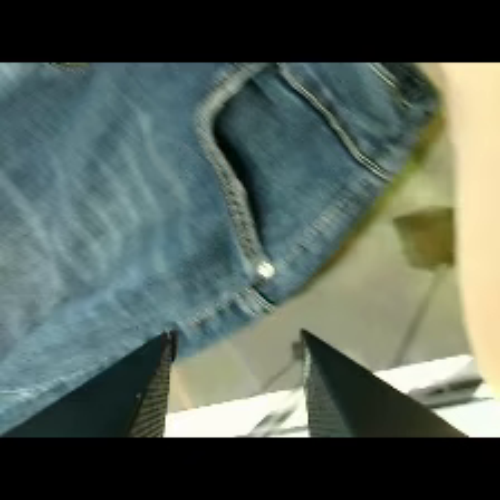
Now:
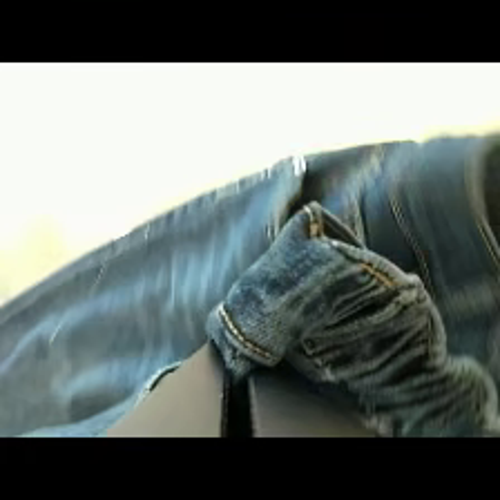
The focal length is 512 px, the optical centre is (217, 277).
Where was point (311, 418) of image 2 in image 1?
on the gripper
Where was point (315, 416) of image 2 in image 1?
on the gripper
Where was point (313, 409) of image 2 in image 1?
on the gripper
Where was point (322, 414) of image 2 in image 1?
on the gripper
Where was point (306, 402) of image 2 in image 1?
on the gripper
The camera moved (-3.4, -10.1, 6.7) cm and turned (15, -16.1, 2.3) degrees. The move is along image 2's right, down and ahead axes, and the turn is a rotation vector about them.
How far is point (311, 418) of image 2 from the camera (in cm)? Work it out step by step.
In image 1: it moves with the camera, so can't triangulate
Depth by eye ≈ 10.7 cm
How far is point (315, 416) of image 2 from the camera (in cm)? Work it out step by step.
In image 1: it moves with the camera, so can't triangulate
Depth by eye ≈ 10.8 cm
